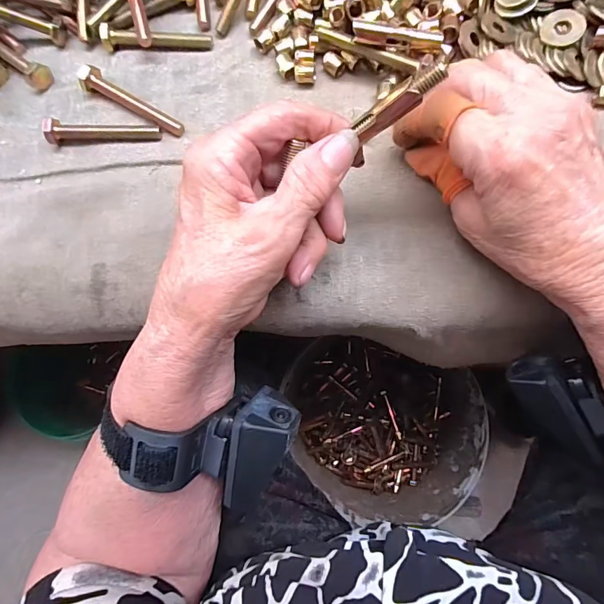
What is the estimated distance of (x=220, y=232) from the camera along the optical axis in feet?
0.491

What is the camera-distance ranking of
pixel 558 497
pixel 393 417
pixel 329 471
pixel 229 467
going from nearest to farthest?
pixel 229 467 < pixel 558 497 < pixel 393 417 < pixel 329 471

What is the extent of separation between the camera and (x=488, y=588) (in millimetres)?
228

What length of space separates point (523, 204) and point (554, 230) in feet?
0.055

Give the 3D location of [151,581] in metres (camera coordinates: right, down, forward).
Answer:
(-0.087, 0.161, 0.227)

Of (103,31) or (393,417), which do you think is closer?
(103,31)

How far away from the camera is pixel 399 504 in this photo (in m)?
0.523

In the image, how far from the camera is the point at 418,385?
0.549m

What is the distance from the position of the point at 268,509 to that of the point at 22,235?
0.253 metres

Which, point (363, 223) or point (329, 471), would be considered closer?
point (363, 223)

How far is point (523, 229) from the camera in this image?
164 mm

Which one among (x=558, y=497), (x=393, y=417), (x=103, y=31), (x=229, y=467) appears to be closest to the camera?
(x=229, y=467)

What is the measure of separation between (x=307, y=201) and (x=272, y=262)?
2.8 centimetres

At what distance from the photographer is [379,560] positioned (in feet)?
0.826

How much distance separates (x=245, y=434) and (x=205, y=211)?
4.26 inches

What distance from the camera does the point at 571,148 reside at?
0.154 metres

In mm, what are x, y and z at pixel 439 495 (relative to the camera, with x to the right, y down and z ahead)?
(172, 241, 490)

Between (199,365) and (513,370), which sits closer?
(199,365)

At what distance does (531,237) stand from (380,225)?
73 millimetres

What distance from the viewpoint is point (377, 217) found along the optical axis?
214mm

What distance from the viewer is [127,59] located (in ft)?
0.787

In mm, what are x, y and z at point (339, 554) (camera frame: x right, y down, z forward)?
(24, 165, 256)

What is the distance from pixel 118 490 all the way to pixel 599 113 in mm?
324
